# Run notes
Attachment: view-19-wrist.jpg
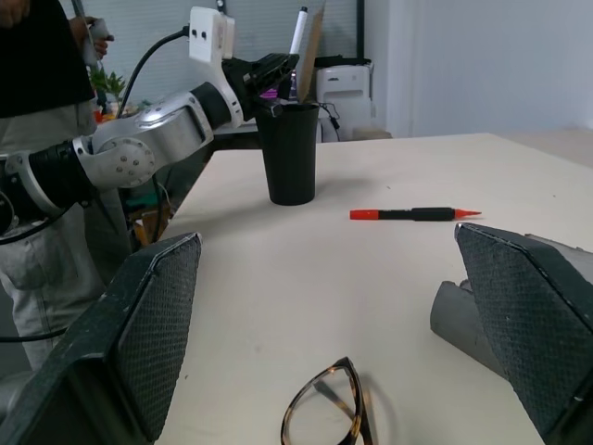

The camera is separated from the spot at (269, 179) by 18.2 inches.
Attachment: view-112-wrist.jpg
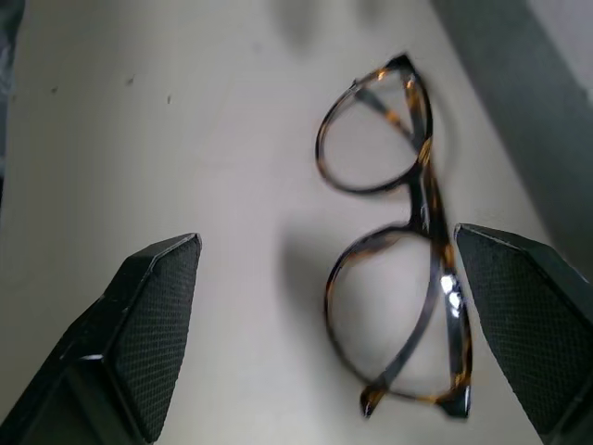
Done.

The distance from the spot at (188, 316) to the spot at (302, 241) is 2.4 inches.
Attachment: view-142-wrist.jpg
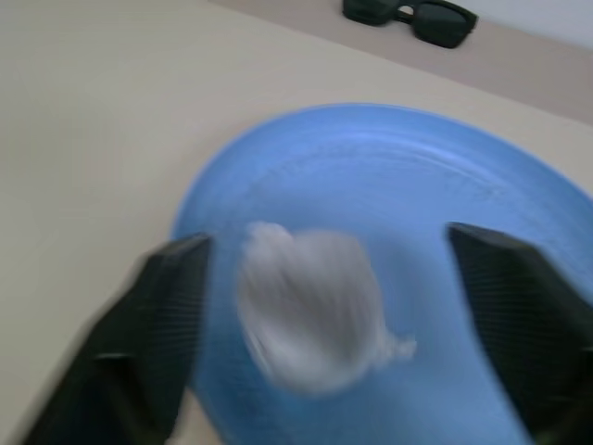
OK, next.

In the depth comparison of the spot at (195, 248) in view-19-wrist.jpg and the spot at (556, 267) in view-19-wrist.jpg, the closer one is the spot at (556, 267) in view-19-wrist.jpg.
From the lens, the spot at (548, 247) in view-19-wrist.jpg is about 2.9 inches away.
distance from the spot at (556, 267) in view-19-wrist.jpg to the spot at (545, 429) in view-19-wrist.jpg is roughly 1.2 inches
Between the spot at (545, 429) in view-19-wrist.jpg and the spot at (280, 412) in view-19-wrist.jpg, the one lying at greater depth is the spot at (280, 412) in view-19-wrist.jpg.
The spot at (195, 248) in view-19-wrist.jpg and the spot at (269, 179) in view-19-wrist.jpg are 14.7 inches apart.
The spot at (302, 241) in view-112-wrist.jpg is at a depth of 5.5 inches.
